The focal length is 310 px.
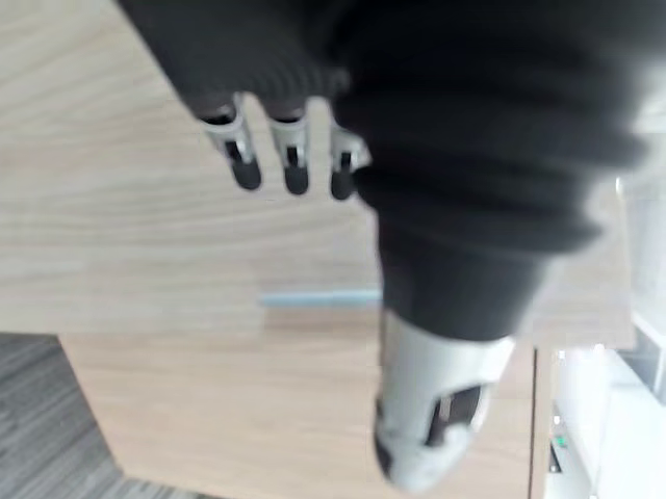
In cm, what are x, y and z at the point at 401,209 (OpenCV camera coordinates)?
(1.0, -0.8, 5.1)

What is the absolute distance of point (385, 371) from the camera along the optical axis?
7.2cm

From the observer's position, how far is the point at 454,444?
7.4 cm

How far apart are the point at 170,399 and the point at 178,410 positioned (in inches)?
0.90

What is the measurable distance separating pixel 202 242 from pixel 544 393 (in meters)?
0.407

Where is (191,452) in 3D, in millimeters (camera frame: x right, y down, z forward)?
(-268, 353, 563)

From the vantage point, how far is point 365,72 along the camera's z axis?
0.148ft

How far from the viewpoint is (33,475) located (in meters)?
0.552

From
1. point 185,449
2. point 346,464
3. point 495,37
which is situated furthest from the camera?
point 185,449

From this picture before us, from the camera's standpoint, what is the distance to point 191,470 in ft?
1.914

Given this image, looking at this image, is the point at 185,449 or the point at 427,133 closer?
the point at 427,133

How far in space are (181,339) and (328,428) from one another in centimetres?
25.3

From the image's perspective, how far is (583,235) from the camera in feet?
0.147

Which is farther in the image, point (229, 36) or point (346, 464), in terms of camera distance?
point (346, 464)

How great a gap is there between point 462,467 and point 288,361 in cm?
26.3

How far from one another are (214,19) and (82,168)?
39.7 cm

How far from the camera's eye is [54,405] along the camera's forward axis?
597mm

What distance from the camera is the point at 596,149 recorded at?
0.039m

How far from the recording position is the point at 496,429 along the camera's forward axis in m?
0.372

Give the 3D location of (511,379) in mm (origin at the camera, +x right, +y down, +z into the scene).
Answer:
(188, 137, 348)

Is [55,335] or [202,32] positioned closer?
[202,32]

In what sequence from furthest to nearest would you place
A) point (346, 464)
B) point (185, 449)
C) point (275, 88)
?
1. point (185, 449)
2. point (346, 464)
3. point (275, 88)

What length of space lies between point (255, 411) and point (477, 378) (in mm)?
489
